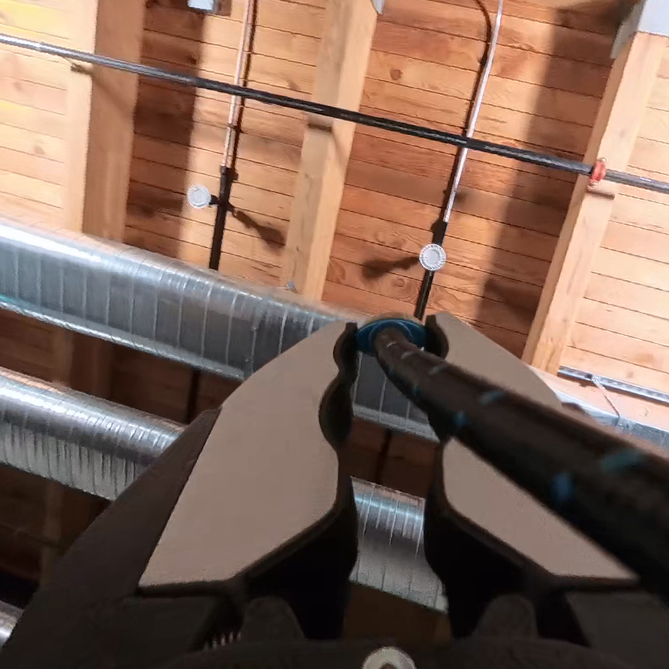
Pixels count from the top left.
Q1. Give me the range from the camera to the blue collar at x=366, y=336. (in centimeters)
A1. approximately 12.2 centimeters

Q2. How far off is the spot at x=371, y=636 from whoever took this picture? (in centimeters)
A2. approximately 282.6 centimeters

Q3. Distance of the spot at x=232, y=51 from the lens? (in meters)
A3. approximately 2.582 meters

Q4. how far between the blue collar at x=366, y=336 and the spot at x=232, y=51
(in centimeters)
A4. approximately 289.6 centimeters

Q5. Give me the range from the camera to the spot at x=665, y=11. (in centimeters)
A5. approximately 170.2 centimeters

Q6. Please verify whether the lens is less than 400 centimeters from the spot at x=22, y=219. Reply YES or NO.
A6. YES

